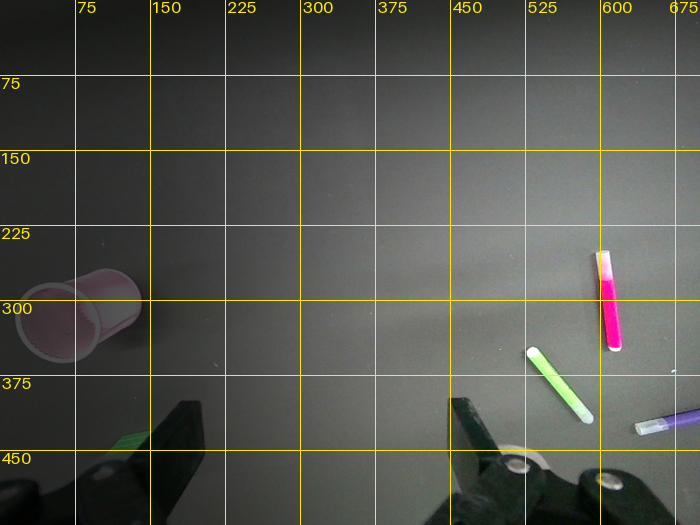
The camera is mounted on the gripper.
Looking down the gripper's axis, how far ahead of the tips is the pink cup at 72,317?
0.310 metres

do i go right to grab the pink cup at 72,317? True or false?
false

